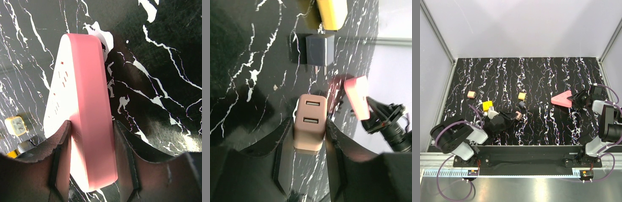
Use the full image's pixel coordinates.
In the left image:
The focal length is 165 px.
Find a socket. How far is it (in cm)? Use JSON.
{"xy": [86, 105], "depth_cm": 12.7}
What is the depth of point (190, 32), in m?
0.103
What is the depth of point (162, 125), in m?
0.140
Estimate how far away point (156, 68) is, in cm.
12.6
